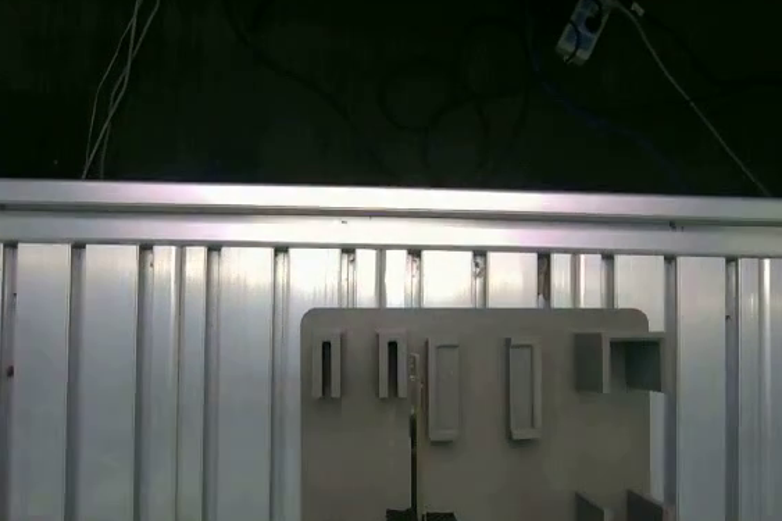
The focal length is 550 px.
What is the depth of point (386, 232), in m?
0.333
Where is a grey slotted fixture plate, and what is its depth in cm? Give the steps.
Location: (535, 450)
Edge pixels: (303, 441), (647, 441)
Apparent span = 647 - 303 = 344 px
Actual span: about 20.5 cm
Depth = focal length * actual span / apparent span = 550 * 20.5 / 344 = 32.8 cm
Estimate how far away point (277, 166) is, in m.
1.152
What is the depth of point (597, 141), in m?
1.189
